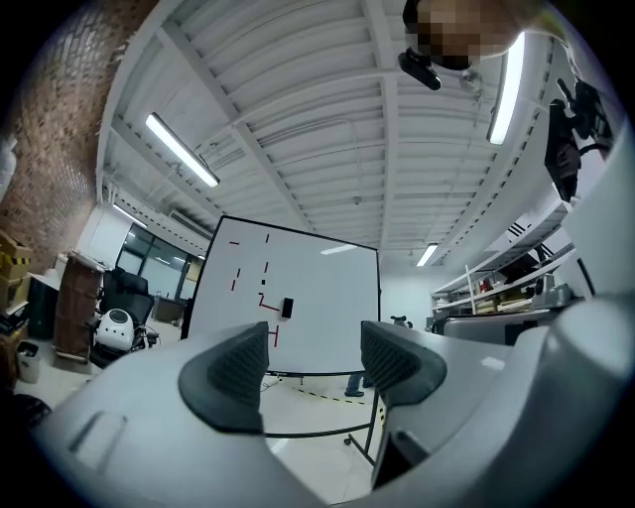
Out of point column 333, row 206 and the board at column 317, row 298, which one is the farther away? Return JSON. Answer: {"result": "point column 333, row 206"}
Between point column 390, row 214 and point column 184, row 214, which is nearer the lens? Return JSON. Answer: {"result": "point column 390, row 214"}
Compute the depth of point column 299, row 129 in camera coordinates. Measure in m. Return JSON. Answer: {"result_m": 1.4}
Guess how far point column 428, row 216 is from the lens. Measure in m. Return JSON. Answer: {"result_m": 2.5}
What's the distance from my viewpoint to point column 202, row 322? Measure in m. Return JSON. Answer: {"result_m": 0.7}
Camera-to-point column 327, row 203 range? Measure in m. Return JSON. Answer: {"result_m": 2.6}
distance from point column 327, row 203 to the board at column 317, row 298? Measure in m. Return JSON. Answer: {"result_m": 2.0}
